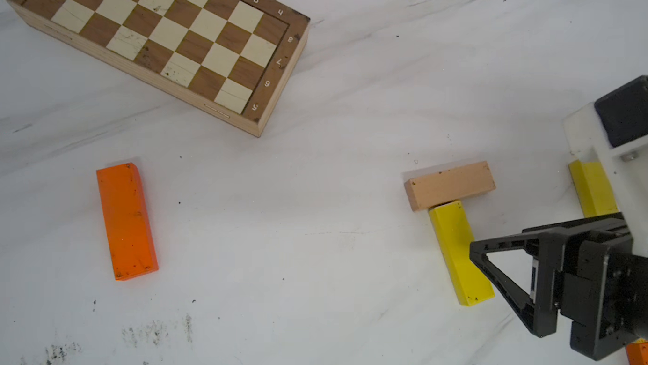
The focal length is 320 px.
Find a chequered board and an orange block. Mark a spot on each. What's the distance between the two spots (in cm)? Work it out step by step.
Chequered board: at (163, 29), depth ≈ 28.5 cm
Orange block: at (125, 221), depth ≈ 25.9 cm
Gap across the image ≈ 16.3 cm
Depth gap = 28.5 − 25.9 = 2.6 cm
Total distance = √(gap across the image² + depth gap²) = √(16.3² + 2.6²) = 16.5 cm
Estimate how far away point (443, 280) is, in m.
0.301
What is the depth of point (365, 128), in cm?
32.6
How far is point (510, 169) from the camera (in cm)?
34.2
